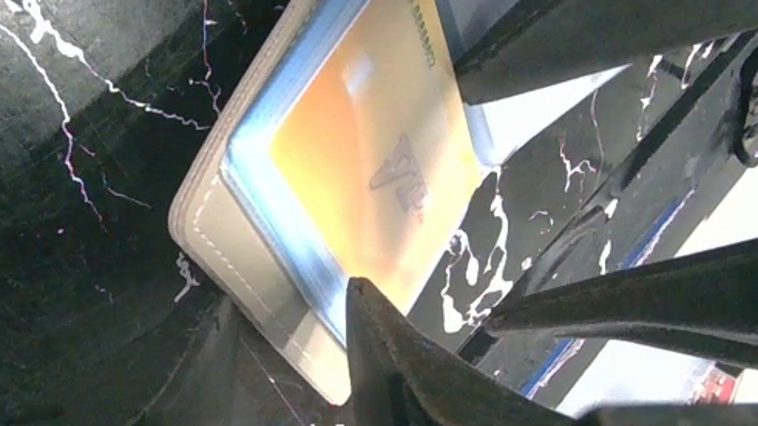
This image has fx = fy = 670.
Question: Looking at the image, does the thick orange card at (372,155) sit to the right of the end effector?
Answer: Yes

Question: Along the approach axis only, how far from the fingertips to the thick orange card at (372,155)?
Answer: 0.024 meters

